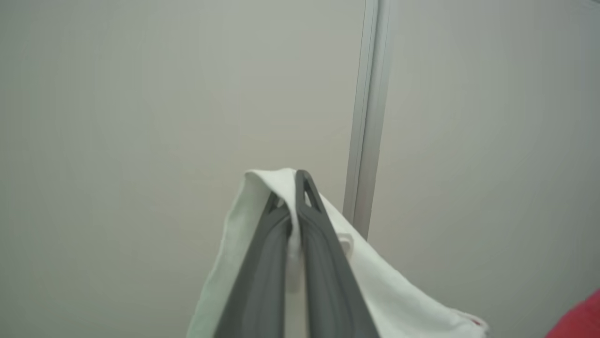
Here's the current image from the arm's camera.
(1) What depth does the camera see the point at 384,26 at?
(A) 32.7 inches (B) 17.1 inches
Solution: (B)
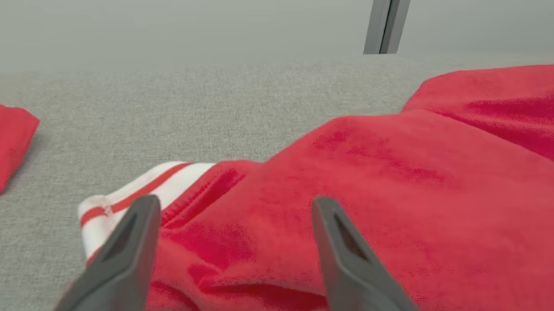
(2) What depth does the camera see the point at 277,80 at?
(A) 8.3 inches (B) 13.4 inches
Solution: (B)
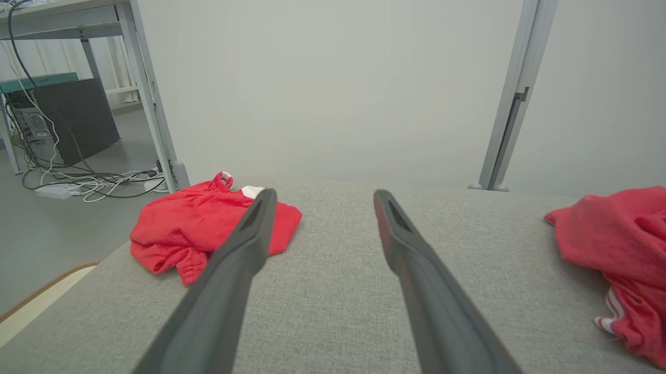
(3) What depth does the camera see the point at 614,44 at?
(A) 59.9 inches (B) 102.9 inches (C) 34.8 inches (D) 20.3 inches
Solution: (D)
